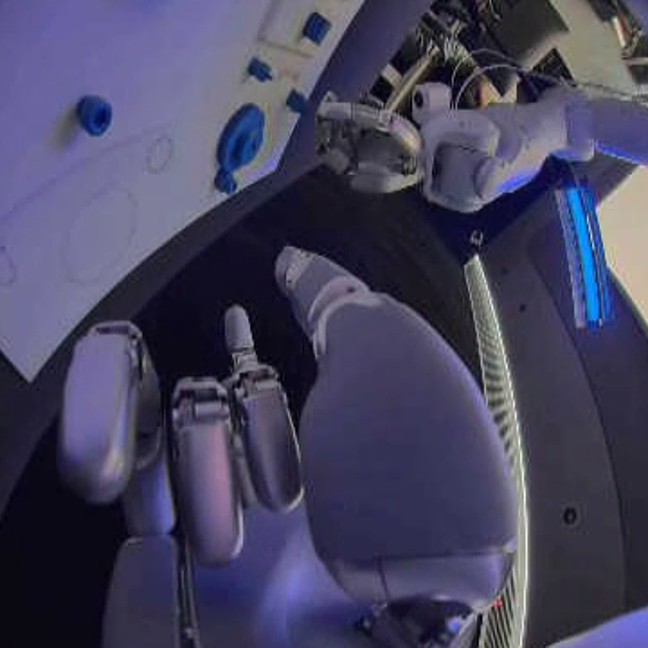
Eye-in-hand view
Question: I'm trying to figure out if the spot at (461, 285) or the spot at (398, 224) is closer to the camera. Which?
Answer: the spot at (398, 224)

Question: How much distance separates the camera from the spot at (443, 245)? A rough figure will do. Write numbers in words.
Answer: eight feet

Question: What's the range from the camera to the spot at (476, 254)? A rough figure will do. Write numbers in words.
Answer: eight feet

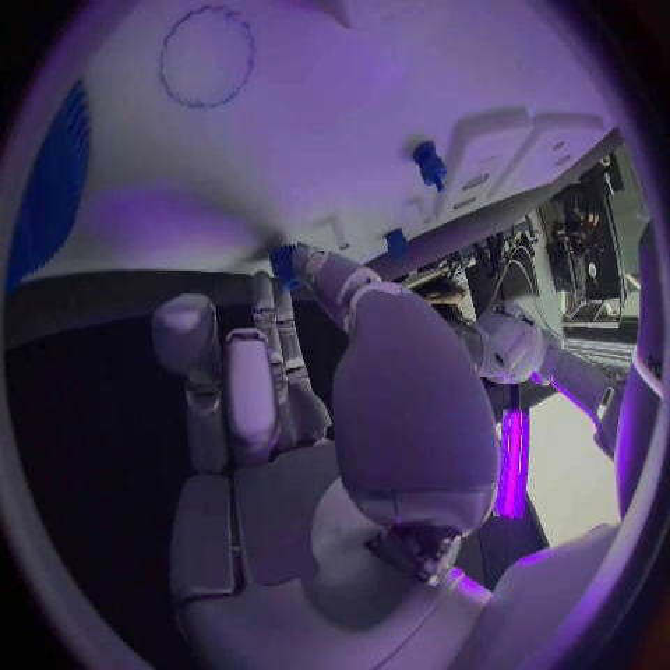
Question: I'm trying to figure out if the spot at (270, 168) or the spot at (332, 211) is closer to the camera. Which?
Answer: the spot at (270, 168)

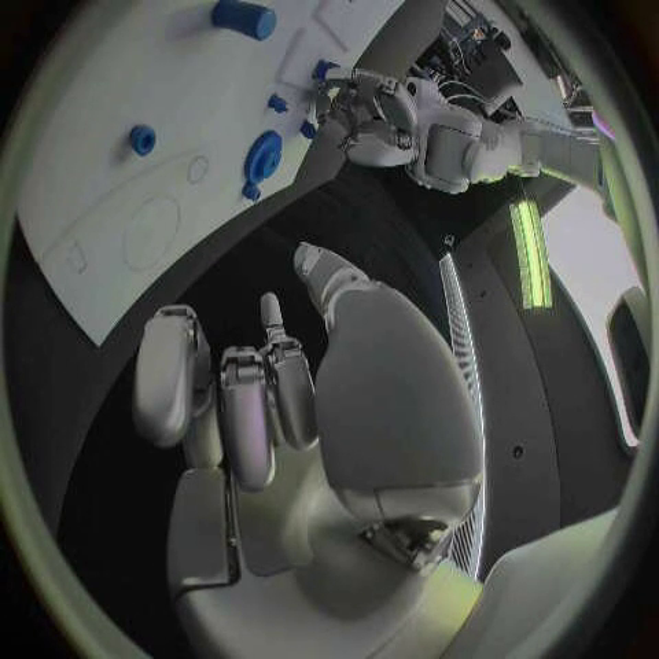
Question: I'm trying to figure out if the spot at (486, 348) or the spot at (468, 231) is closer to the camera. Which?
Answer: the spot at (486, 348)

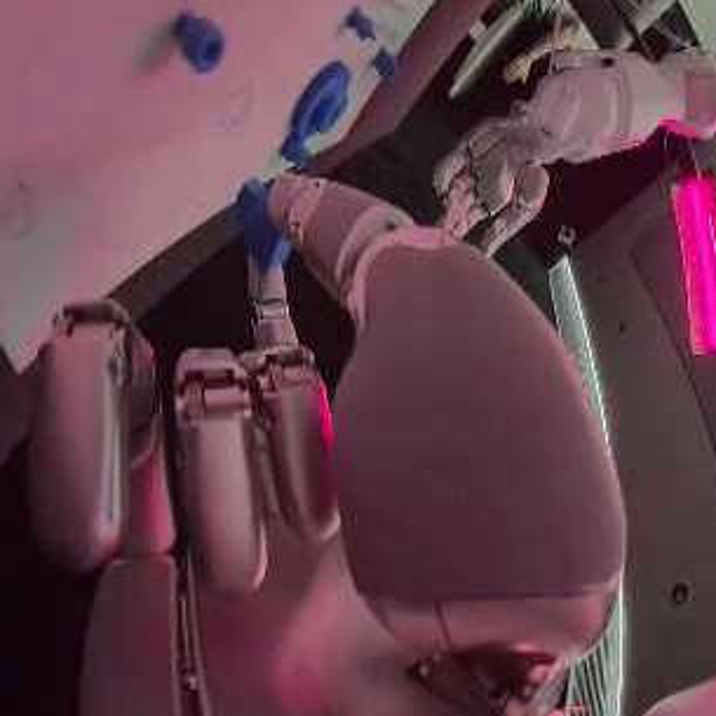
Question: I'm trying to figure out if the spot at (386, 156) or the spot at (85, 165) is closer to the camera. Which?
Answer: the spot at (85, 165)

